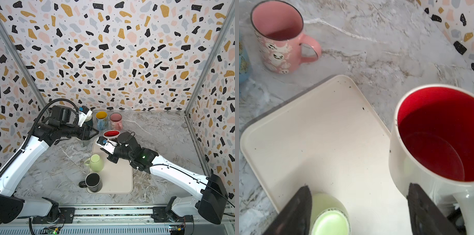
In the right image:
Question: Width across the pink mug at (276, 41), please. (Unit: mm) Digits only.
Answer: 86

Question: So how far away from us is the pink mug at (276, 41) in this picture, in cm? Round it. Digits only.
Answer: 30

